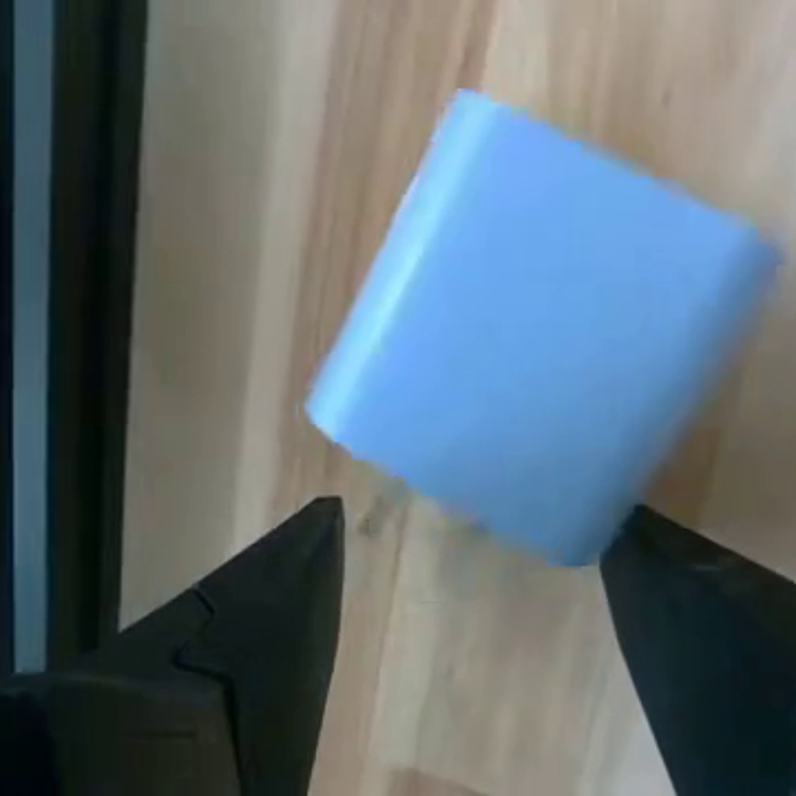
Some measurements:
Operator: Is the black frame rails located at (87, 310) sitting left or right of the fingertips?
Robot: The black frame rails located at (87, 310)? left.
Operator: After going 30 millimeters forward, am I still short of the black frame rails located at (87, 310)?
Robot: no
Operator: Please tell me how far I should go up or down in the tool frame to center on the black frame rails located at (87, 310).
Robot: Move the gripper 30 millimeters up.
